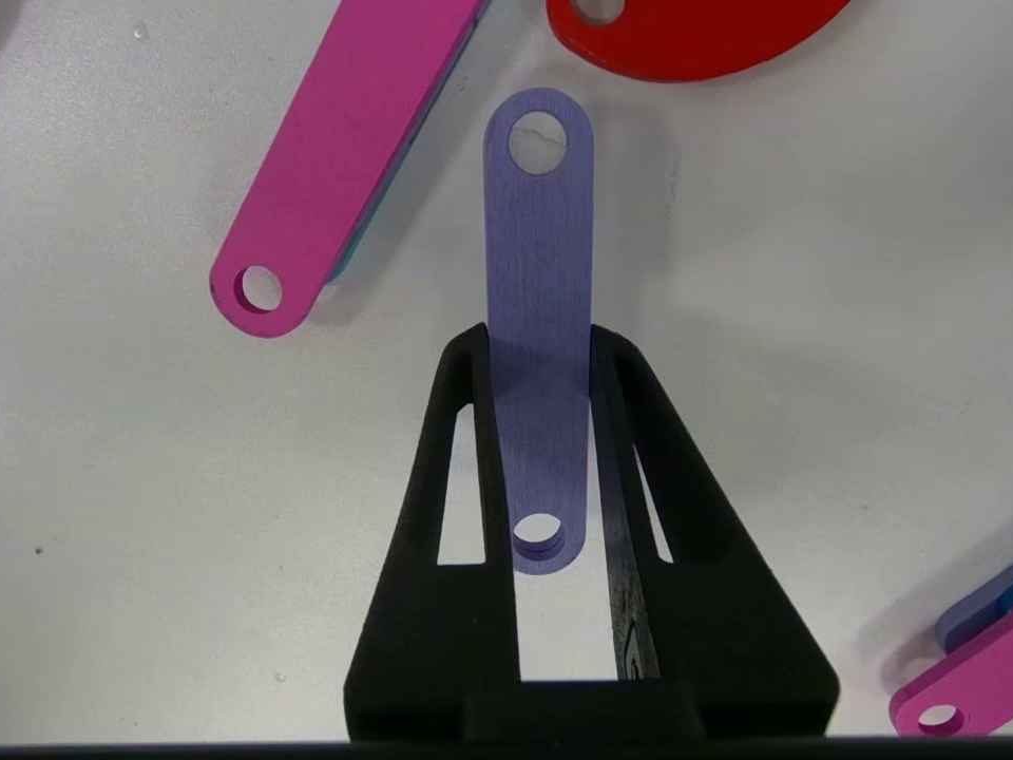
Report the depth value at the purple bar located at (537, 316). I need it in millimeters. About 119mm from the camera.
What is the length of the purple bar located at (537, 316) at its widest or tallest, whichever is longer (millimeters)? around 91mm
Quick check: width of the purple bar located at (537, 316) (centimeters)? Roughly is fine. Looks like 2cm.
